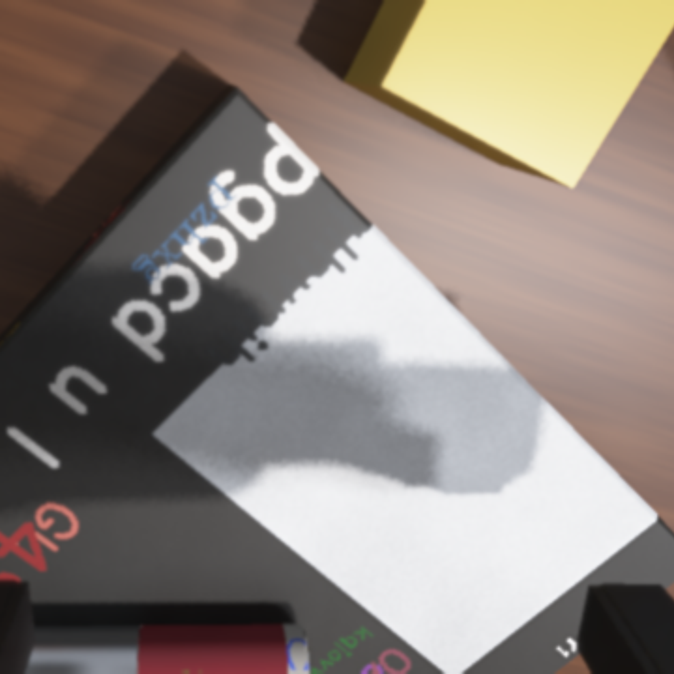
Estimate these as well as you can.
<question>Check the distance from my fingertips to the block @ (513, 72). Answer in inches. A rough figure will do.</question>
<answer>3 inches</answer>
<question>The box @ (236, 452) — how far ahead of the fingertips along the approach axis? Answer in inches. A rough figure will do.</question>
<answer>1 inch</answer>
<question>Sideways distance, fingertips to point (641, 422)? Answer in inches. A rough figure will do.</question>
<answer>right 3 inches</answer>
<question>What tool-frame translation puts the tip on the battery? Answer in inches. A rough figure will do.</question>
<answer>left 1 inch / down 1 inch / forward 1 inch</answer>
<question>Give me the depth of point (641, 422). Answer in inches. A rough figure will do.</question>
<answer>6 inches</answer>
